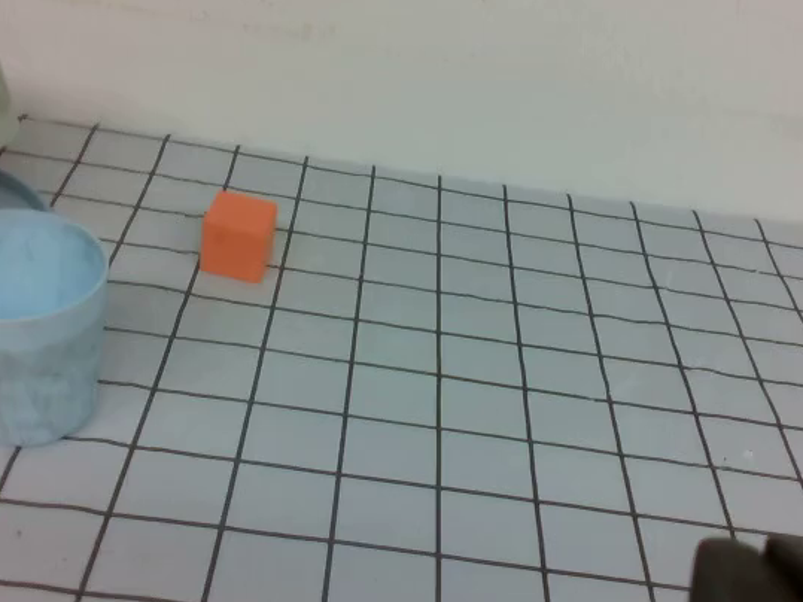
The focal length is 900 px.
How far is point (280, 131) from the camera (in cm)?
52.7
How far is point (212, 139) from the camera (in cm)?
52.9
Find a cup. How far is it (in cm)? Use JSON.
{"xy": [17, 344], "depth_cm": 31.6}
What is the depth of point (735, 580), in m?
0.099
